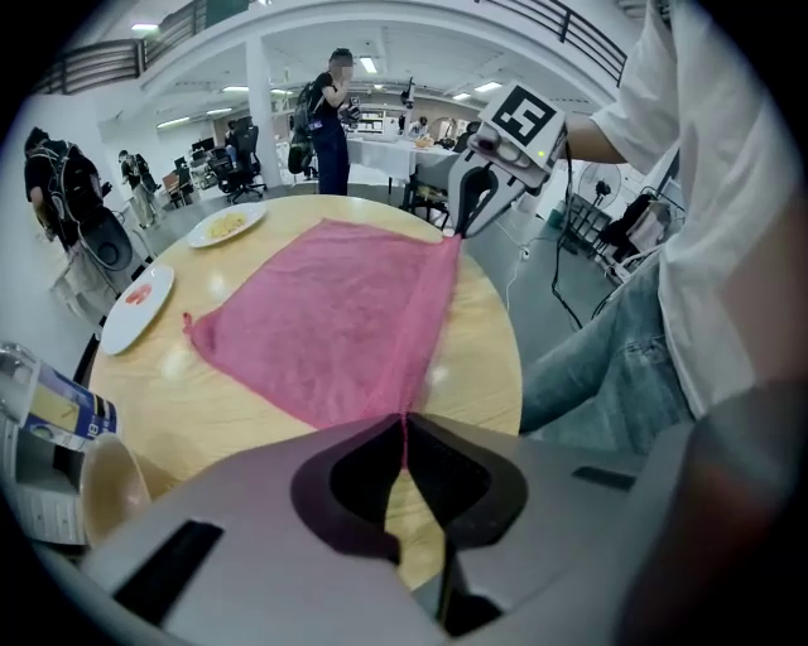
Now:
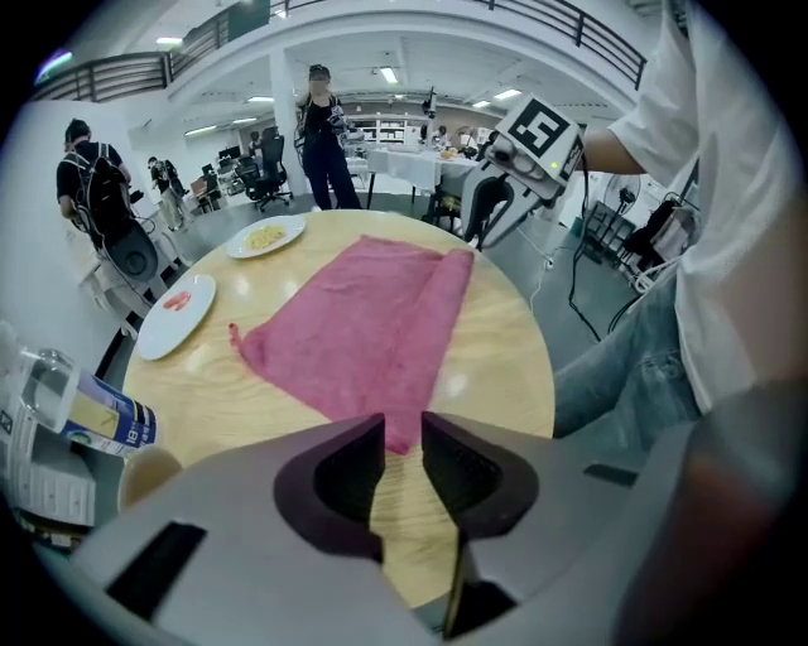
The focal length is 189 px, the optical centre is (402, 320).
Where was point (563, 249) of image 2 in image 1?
[540, 240]
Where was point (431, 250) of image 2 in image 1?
[393, 232]
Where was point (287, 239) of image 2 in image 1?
[246, 225]
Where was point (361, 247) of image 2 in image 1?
[320, 230]
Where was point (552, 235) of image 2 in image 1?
[528, 226]
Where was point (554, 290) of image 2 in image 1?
[531, 280]
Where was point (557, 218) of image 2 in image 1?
[534, 210]
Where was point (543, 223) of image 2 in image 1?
[520, 215]
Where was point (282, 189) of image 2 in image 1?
[255, 181]
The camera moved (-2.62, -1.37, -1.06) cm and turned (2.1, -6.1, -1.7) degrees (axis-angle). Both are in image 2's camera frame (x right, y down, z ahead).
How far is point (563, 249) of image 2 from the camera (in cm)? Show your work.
In image 1: (540, 240)
Lens distortion: too large to triangulate
Depth by eye ≈ 213.2 cm
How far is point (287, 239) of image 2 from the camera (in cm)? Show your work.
In image 1: (246, 225)
Lens distortion: too large to triangulate
Depth by eye ≈ 28.6 cm
